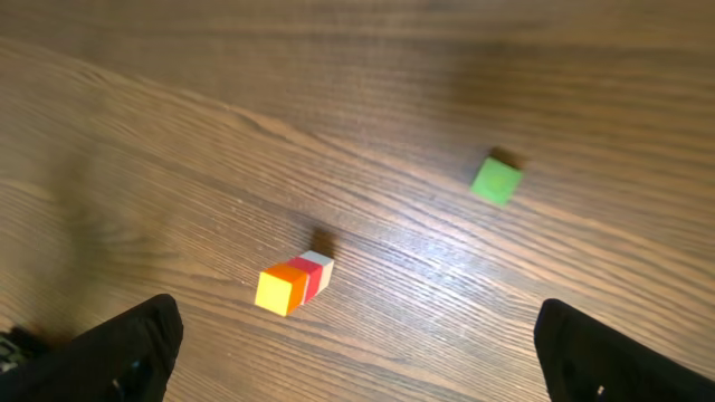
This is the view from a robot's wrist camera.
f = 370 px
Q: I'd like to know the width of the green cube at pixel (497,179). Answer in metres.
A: About 0.028 metres.
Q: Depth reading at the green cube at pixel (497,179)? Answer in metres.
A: About 0.259 metres.
